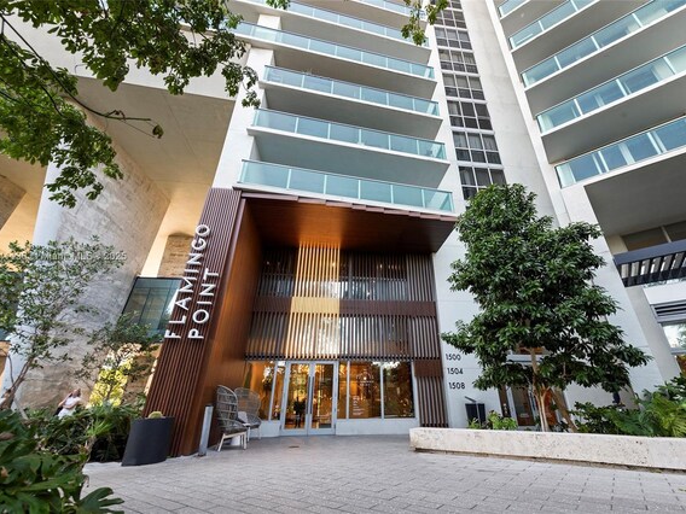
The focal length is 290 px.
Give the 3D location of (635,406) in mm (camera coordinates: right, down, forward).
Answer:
(8051, 4092, 7587)

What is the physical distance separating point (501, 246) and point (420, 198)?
403 centimetres

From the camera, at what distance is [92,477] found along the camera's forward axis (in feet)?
15.1

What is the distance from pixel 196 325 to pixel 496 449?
7118 mm

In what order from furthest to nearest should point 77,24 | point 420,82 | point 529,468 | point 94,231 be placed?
point 420,82
point 94,231
point 529,468
point 77,24

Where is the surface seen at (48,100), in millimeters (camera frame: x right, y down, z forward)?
(-3386, -1811, 3609)

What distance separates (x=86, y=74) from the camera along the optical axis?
10.6 m

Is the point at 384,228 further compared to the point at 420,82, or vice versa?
the point at 420,82

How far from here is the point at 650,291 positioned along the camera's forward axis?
365 inches

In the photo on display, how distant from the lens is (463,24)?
18659mm

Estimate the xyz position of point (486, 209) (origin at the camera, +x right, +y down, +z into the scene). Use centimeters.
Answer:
(389, -128, 770)

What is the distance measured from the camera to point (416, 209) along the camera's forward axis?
10132 millimetres

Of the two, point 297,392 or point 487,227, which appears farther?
point 297,392

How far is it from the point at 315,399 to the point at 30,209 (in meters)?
16.0

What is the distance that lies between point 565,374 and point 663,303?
247 inches

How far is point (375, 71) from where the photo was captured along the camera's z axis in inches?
533

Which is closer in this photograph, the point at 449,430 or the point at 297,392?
the point at 449,430

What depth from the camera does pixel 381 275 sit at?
1186cm

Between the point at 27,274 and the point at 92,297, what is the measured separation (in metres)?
3.50

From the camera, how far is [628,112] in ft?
32.1

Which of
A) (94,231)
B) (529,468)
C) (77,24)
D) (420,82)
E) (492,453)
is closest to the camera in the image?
(77,24)

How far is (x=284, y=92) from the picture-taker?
38.3 feet

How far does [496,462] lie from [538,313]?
3.02 metres
